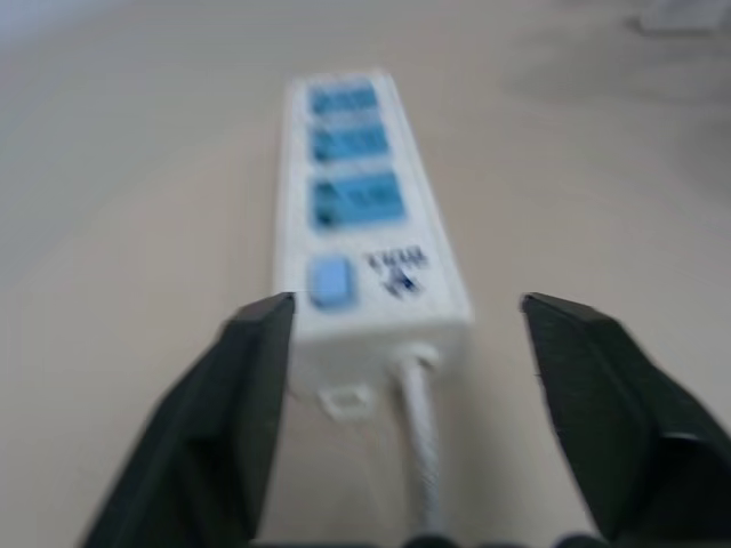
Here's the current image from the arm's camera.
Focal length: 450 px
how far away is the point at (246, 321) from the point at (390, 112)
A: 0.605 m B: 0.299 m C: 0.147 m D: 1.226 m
C
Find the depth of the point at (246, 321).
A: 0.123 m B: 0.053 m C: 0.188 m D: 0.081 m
D
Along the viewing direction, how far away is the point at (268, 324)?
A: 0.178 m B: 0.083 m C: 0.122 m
B
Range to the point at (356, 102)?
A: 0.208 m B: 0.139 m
A
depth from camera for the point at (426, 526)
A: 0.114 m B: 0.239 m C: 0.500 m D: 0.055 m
A
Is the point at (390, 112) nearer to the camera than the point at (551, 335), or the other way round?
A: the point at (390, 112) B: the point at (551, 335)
B
